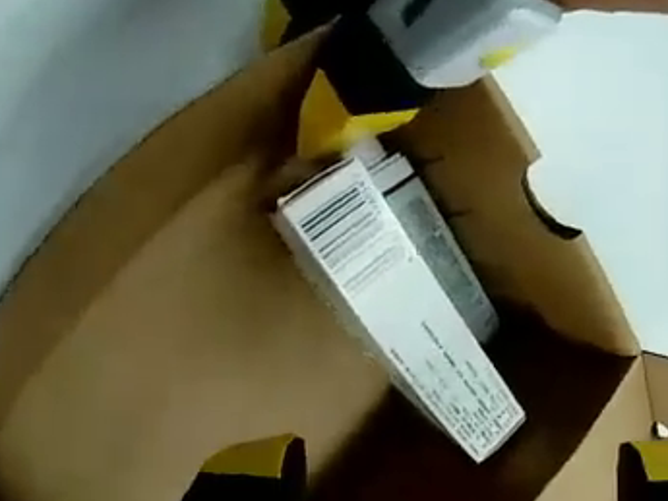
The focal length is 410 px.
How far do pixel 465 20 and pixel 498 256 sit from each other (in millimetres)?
109

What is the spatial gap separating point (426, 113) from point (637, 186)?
0.719 ft

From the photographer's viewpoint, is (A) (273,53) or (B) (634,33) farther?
(B) (634,33)

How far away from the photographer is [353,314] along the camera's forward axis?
12.5 centimetres

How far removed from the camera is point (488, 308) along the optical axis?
17.1 centimetres

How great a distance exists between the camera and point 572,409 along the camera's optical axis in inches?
4.97

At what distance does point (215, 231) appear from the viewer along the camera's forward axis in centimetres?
16.7

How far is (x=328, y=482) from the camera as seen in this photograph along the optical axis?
0.180 meters

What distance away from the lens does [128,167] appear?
0.084 m

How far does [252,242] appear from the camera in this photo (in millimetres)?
171

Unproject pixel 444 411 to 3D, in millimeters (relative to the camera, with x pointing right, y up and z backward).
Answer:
(35, -55, -127)

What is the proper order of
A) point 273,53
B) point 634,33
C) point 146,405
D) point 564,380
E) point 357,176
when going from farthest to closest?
point 634,33, point 146,405, point 564,380, point 357,176, point 273,53

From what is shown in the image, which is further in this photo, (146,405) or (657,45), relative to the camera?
(657,45)

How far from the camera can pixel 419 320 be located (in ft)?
0.404

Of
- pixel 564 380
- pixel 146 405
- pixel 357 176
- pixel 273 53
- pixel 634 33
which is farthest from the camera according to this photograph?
pixel 634 33

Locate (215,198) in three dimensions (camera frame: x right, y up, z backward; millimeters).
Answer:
(-51, 22, -167)

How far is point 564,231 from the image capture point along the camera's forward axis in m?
0.116

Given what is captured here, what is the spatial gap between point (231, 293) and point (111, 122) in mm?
94

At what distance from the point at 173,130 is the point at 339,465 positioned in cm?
16.6

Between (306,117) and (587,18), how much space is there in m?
0.257

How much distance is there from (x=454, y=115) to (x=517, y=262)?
2.45 inches

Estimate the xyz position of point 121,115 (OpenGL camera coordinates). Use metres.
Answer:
(-0.099, 0.059, -0.157)
